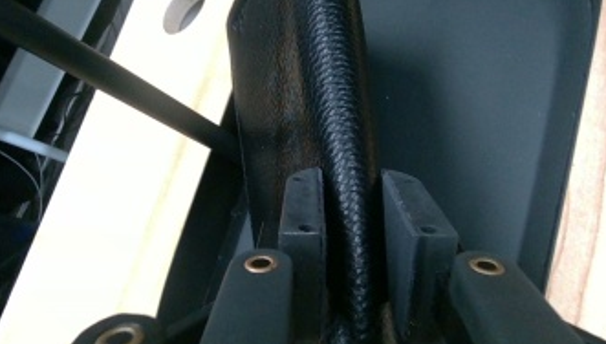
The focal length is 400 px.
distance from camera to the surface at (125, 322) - 6 cm
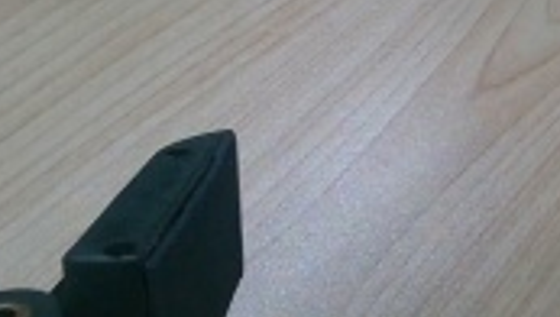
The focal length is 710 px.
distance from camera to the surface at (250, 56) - 18 cm
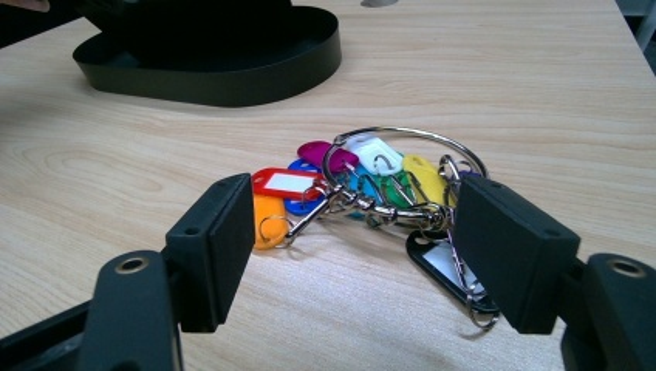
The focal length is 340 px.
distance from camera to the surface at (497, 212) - 8 cm
